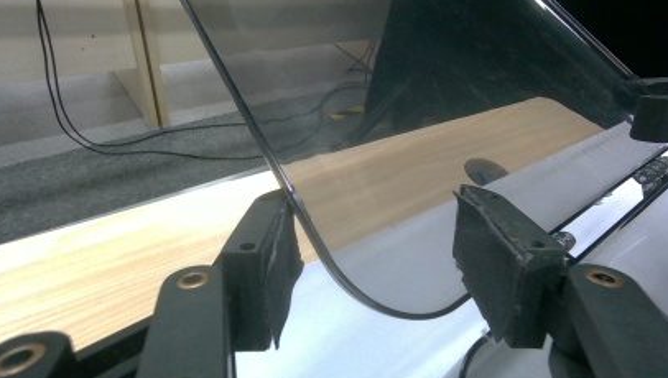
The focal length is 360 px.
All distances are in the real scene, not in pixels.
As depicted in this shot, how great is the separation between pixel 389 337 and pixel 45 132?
1466mm

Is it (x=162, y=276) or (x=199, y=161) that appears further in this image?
(x=199, y=161)

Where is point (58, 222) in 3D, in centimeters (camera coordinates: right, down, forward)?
(-75.5, 9.2, 98.5)

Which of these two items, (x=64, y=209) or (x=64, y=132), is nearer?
(x=64, y=209)

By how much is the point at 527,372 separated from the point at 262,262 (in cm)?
17.5

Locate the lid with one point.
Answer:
[451,94]

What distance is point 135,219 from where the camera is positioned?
0.24 metres

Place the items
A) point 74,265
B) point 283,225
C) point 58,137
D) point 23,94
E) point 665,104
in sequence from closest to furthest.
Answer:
point 283,225 < point 665,104 < point 74,265 < point 58,137 < point 23,94

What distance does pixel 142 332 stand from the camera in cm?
6.9

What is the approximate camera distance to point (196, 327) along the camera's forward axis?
5.9 centimetres

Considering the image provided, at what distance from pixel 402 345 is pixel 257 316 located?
0.13 meters

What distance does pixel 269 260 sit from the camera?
78mm

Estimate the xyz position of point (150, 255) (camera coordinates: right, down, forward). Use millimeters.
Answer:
(-112, 41, 219)

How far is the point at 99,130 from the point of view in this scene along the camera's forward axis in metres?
1.27

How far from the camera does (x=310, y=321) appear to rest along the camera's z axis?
0.18m

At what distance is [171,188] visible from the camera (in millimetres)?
1142

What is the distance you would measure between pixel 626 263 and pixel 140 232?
328mm

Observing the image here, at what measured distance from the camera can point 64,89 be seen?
1372mm
